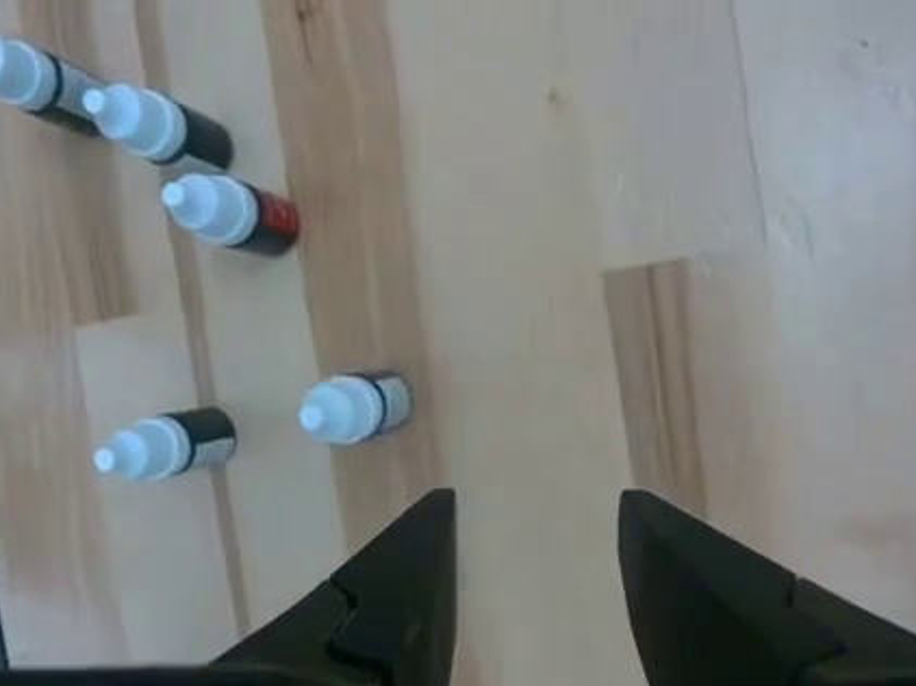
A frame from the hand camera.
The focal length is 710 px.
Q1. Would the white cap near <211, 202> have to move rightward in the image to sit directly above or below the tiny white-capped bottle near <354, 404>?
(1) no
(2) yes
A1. (2)

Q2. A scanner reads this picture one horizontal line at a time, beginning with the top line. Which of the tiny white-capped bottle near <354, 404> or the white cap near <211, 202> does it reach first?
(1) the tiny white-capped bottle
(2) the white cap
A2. (2)

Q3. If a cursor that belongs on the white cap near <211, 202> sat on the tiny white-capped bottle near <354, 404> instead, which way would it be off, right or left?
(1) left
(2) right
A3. (2)

